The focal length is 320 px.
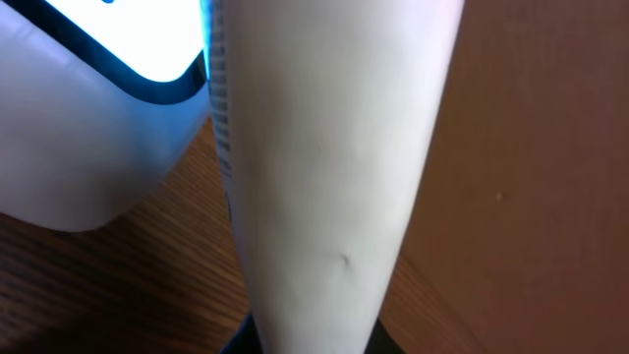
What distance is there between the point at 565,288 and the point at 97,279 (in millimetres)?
427

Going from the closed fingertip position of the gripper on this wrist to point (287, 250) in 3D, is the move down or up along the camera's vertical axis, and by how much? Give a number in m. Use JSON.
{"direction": "up", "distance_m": 0.021}

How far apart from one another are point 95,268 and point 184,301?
40 millimetres

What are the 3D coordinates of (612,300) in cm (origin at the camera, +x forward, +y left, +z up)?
(33.8, -32.2, -13.3)

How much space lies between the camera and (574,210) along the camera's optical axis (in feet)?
0.876

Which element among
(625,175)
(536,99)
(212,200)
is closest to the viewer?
(212,200)

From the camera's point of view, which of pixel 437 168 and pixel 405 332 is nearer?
pixel 437 168

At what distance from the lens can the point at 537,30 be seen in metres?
0.185

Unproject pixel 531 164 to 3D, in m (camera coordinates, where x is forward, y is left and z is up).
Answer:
(0.244, -0.170, 0.008)

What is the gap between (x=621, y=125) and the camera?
0.210 metres

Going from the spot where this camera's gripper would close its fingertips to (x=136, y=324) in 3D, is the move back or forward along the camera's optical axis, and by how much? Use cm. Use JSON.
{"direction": "forward", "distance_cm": 3.1}

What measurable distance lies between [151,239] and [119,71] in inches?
3.16

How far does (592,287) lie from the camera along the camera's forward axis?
0.331 meters

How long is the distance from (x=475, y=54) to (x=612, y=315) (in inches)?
14.32

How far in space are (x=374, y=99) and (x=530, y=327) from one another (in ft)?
1.646

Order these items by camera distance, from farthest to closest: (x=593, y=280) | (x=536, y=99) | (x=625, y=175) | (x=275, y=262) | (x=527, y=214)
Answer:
(x=593, y=280) > (x=527, y=214) > (x=625, y=175) > (x=536, y=99) > (x=275, y=262)

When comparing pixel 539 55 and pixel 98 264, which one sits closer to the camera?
pixel 98 264

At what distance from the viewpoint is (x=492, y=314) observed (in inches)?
16.07

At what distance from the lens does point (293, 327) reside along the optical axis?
2.47 inches

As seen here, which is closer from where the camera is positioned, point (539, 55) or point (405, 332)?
point (539, 55)

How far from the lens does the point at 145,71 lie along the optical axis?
3.66 inches

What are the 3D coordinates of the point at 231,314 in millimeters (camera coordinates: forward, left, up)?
(161, 41, -70)

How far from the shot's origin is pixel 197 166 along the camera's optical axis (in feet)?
0.564

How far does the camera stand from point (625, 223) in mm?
264

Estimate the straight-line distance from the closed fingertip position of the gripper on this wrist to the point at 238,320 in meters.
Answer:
0.088

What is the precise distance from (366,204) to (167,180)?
0.127m

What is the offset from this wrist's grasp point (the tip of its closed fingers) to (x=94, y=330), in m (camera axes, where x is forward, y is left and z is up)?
(0.020, 0.079, -0.022)
